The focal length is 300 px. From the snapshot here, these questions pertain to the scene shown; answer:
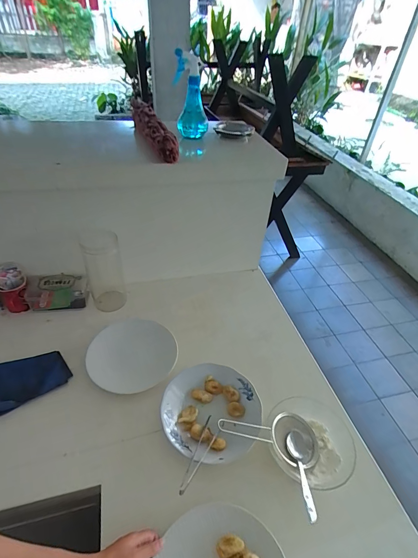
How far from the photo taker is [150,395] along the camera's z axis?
630 millimetres

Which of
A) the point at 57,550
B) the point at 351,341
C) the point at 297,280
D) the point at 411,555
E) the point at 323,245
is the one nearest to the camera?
the point at 57,550

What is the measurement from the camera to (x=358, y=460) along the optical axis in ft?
1.76

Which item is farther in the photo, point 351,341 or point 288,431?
point 351,341

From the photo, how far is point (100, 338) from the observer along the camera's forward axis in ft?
2.36

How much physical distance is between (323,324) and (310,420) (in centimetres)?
129.8

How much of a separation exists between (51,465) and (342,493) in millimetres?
499

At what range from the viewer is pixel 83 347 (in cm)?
71.5

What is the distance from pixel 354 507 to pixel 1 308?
2.877 ft

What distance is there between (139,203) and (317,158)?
139.8cm

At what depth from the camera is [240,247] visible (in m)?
0.94

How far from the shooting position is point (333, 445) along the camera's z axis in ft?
1.91

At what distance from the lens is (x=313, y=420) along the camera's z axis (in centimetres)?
61.1

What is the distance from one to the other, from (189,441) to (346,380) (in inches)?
47.86

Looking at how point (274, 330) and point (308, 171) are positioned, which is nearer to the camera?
point (274, 330)

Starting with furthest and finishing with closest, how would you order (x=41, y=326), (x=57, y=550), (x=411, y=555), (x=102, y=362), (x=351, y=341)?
(x=351, y=341) → (x=41, y=326) → (x=102, y=362) → (x=411, y=555) → (x=57, y=550)

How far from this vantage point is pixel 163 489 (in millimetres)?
518

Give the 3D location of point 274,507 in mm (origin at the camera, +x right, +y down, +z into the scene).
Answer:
(106, 373, 495)

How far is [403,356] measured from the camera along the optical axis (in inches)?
66.11

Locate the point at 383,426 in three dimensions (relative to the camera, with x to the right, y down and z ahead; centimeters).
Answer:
(78.7, 66.8, 137.2)

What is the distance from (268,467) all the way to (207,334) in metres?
0.33

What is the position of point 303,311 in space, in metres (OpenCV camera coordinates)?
(0.589, 0.202, 1.895)

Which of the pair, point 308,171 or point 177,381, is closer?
point 177,381
